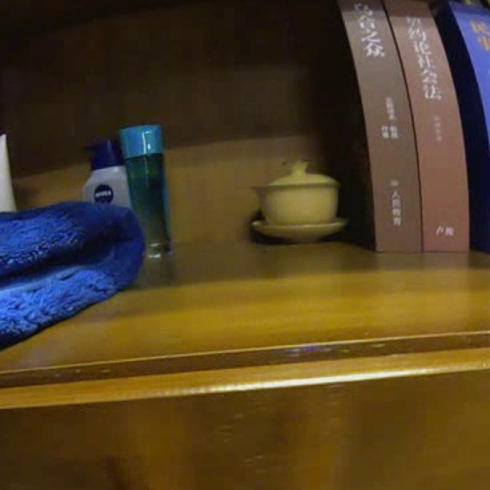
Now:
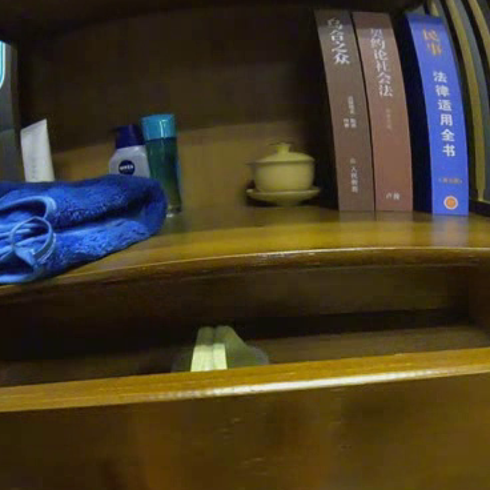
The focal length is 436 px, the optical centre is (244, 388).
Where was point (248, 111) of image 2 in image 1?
[255, 123]
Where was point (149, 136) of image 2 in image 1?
[130, 153]
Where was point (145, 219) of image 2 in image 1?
[112, 265]
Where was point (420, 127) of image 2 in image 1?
[477, 139]
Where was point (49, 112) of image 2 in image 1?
[15, 127]
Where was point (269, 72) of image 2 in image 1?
[281, 78]
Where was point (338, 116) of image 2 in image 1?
[375, 123]
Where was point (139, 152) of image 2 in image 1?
[118, 174]
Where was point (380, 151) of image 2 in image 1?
[428, 170]
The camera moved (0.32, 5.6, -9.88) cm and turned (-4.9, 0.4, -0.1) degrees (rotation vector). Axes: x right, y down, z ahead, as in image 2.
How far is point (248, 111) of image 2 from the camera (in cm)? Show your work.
In image 1: (255, 123)
Lens distortion: too large to triangulate
Estimated depth ≈ 44.2 cm
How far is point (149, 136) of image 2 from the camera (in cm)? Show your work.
In image 1: (130, 153)
Lens distortion: too large to triangulate
Estimated depth ≈ 39.1 cm
